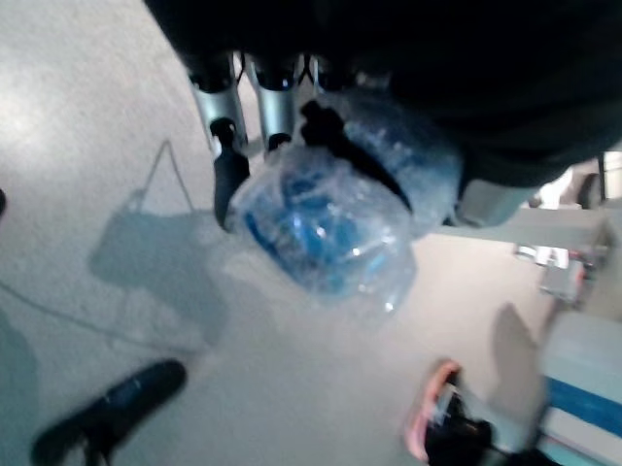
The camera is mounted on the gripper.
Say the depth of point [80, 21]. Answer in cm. 36.3
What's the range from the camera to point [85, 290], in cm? 40.7
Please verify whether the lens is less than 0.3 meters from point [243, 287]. Nope
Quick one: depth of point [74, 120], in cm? 37.6
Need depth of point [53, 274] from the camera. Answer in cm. 38.6
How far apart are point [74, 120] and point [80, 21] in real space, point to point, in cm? 11.7
